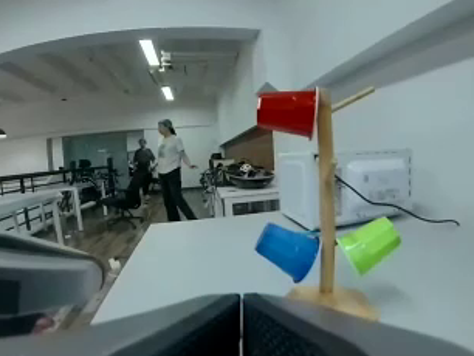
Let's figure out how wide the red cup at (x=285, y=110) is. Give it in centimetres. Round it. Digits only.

5

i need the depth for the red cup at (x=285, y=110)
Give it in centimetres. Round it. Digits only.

29

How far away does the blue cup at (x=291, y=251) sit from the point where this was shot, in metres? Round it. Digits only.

0.29

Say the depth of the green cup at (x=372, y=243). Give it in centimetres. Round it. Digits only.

28

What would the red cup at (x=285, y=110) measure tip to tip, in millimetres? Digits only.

74

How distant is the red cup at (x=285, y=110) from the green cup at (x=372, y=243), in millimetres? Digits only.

211

